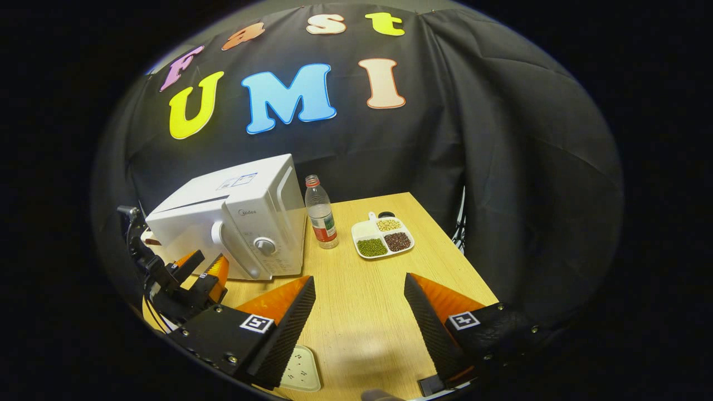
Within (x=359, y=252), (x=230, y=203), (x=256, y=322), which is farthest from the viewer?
(x=359, y=252)

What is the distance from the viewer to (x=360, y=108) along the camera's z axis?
57.4 centimetres

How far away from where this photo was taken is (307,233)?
0.531m

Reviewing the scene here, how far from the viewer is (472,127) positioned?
53.8cm

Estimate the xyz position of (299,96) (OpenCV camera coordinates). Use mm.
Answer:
(-214, -446, 513)

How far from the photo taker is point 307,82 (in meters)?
0.494

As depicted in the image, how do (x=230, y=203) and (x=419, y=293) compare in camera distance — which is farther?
(x=230, y=203)

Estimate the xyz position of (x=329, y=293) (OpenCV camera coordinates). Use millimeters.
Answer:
(-62, 218, 338)

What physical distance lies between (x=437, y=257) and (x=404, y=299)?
0.477 feet

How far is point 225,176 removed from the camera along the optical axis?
362 millimetres

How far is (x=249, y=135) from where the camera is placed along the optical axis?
0.528 meters

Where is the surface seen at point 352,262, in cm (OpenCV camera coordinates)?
(-1.4, 16.0, 41.8)

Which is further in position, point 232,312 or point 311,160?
point 311,160

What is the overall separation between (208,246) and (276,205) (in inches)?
7.90

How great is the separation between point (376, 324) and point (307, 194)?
34.4cm

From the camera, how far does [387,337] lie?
229 millimetres

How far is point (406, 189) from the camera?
726 millimetres

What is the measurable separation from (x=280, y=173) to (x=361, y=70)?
56.7 centimetres

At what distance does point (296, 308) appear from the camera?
0.300 ft

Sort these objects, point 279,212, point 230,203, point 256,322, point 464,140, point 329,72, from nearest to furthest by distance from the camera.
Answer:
point 256,322
point 230,203
point 279,212
point 329,72
point 464,140

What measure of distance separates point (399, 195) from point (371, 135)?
0.283 metres

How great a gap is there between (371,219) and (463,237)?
56.2cm

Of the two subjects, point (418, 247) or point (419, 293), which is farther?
point (418, 247)
